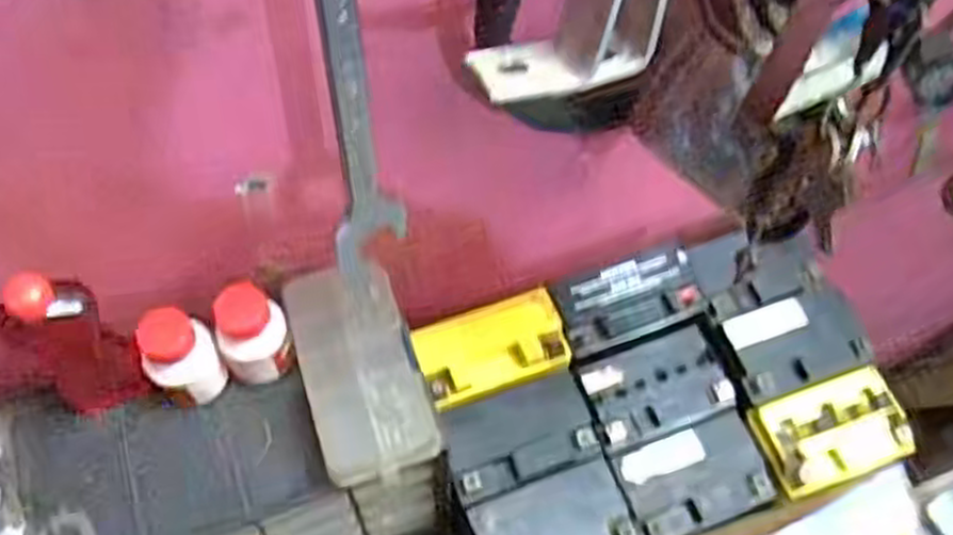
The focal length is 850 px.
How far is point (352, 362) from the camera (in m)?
0.490
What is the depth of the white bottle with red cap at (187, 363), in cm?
49.0
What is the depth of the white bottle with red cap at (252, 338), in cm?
49.6
